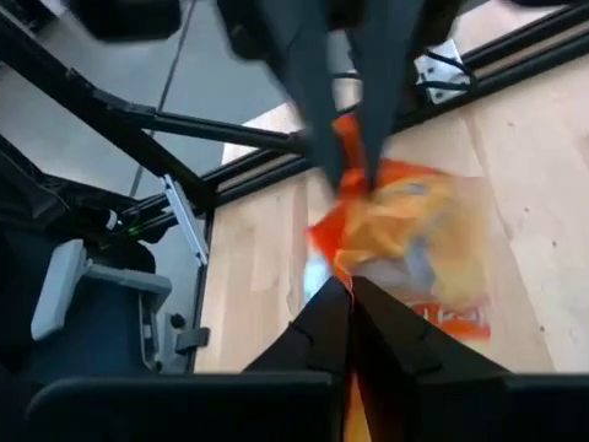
Of the spot at pixel (219, 133) and the snack bag at (410, 252), the more remote from the camera is the spot at pixel (219, 133).
Seen from the camera, the spot at pixel (21, 183) lies at a depth of 72.2 cm.
The depth of the spot at pixel (518, 162) is 43.2 cm.
